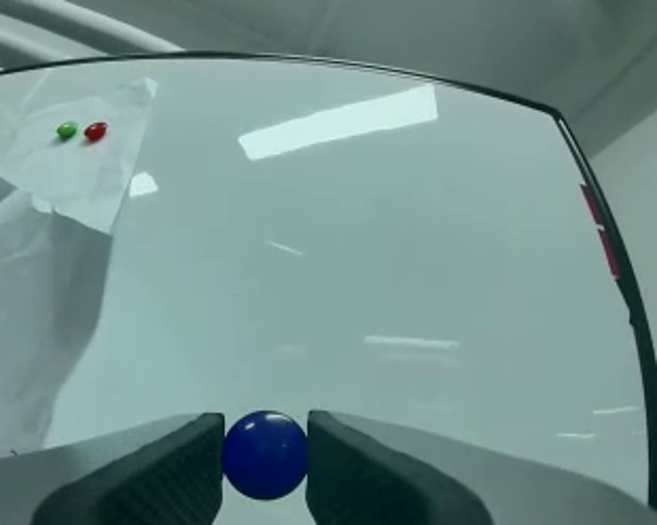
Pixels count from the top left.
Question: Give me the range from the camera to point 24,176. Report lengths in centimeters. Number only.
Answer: 25.5

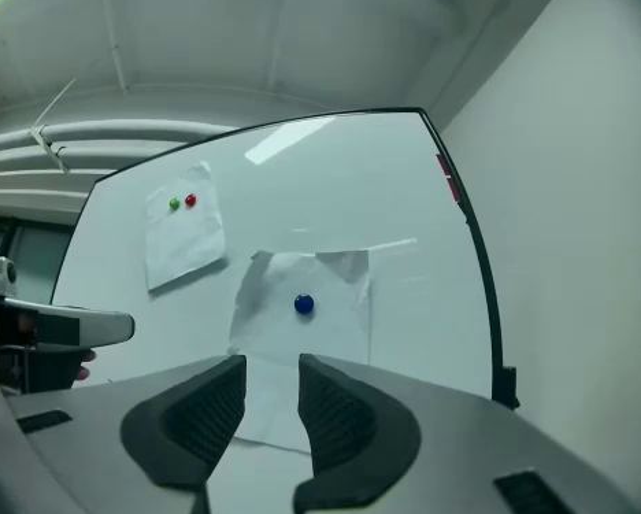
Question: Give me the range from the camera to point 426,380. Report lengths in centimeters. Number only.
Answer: 26.8

